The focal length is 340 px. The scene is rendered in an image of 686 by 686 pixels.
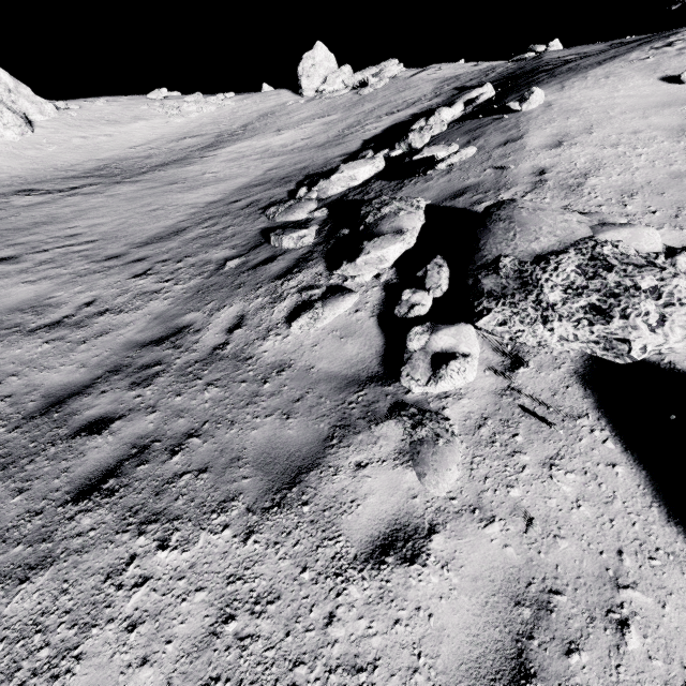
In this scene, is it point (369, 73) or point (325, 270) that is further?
point (369, 73)

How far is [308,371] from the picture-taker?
15.2 feet

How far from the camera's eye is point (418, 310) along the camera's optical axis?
4520mm

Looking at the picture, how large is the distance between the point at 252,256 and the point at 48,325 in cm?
430

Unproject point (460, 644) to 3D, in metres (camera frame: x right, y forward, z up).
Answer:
(0.80, 2.34, -2.06)

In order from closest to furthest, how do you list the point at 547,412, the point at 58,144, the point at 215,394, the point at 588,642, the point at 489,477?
1. the point at 588,642
2. the point at 489,477
3. the point at 547,412
4. the point at 215,394
5. the point at 58,144

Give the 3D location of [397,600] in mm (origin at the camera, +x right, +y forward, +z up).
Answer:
(405, 2568, -1930)

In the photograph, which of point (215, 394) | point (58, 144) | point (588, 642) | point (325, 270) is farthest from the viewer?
point (58, 144)

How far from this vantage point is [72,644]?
2.63m

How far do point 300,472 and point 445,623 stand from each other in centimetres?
166

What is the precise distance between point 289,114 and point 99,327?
22992 millimetres

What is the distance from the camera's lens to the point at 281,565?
2834 mm

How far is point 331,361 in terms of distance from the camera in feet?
15.2

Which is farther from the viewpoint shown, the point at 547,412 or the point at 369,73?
the point at 369,73

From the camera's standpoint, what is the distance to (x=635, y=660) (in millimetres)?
2141

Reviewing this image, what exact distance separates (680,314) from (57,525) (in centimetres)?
615

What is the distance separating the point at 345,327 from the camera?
16.3ft

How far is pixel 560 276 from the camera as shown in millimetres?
3617

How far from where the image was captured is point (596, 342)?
10.8 ft

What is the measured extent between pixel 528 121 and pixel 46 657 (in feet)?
37.9

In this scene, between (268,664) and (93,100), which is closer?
(268,664)

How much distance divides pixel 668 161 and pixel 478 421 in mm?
6239

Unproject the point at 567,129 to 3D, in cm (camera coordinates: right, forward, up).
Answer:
(485, 741, 462)
